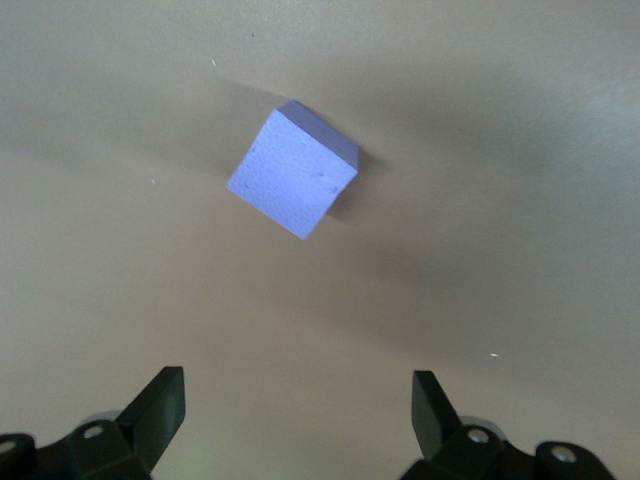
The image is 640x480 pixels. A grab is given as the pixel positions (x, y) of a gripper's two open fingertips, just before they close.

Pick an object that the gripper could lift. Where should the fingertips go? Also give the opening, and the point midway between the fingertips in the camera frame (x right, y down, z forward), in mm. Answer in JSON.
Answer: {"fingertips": [[246, 128], [345, 200]], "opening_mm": 82, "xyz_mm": [-17, -53, 263]}

